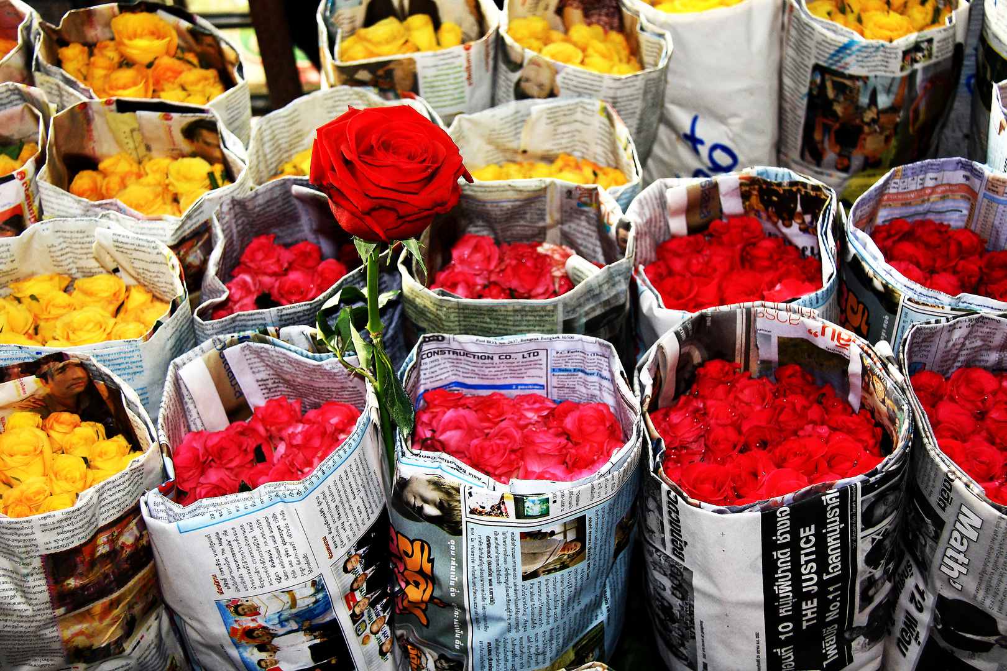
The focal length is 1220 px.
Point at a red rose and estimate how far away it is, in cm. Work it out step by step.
Pixel: (386, 171)
Endpoints: (311, 155), (470, 181)
Apparent size = sqrt((470 - 311)**2 + (181 - 155)**2) = 161 px
Actual size ~ 9.8 cm
Depth = focal length * actual size / apparent size = 1220 * 9.8 / 161 = 74.3 cm
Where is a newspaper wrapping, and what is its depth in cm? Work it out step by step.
Pixel: (532, 224)
Endpoints: (401, 271), (633, 256)
Apparent size = sqrt((633 - 401)**2 + (271 - 256)**2) = 232 px
Actual size ~ 19.8 cm
Depth = focal length * actual size / apparent size = 1220 * 19.8 / 232 = 104.1 cm
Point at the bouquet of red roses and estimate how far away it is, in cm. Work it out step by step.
Pixel: (761, 435)
Endpoints: (661, 435), (880, 435)
Apparent size = 880 - 661 = 219 px
Actual size ~ 16.5 cm
Depth = focal length * actual size / apparent size = 1220 * 16.5 / 219 = 91.9 cm
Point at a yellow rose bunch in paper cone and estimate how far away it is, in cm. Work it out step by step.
Pixel: (142, 63)
Endpoints: (61, 48), (219, 76)
Apparent size = sqrt((219 - 61)**2 + (76 - 48)**2) = 160 px
Actual size ~ 16.2 cm
Depth = focal length * actual size / apparent size = 1220 * 16.2 / 160 = 123.5 cm
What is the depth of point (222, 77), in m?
1.264
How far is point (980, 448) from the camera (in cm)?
87.0
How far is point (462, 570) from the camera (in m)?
0.865
